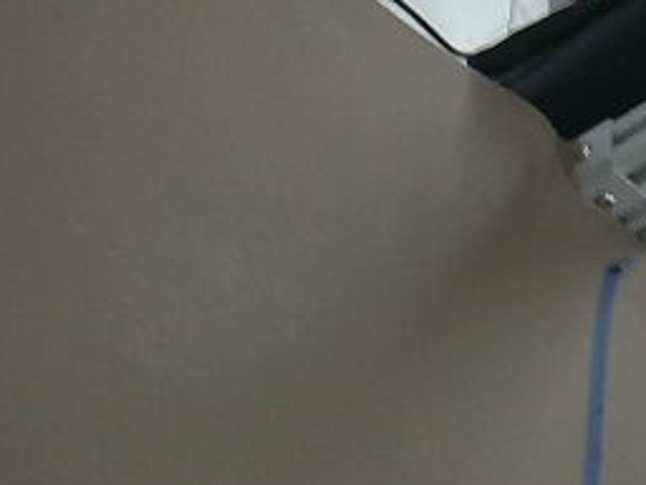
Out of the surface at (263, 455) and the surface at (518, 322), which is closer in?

The surface at (263, 455).

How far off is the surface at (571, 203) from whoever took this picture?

The depth is 55.7 centimetres.

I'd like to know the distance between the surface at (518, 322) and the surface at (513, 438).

Looks like 5.6 centimetres.

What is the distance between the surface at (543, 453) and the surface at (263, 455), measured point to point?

About 14.1 centimetres, straight-line.

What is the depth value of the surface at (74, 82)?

Approximately 40.4 centimetres.

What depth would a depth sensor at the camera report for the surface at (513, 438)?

It's 46.3 centimetres away.

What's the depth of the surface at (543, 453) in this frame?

About 47.1 centimetres.

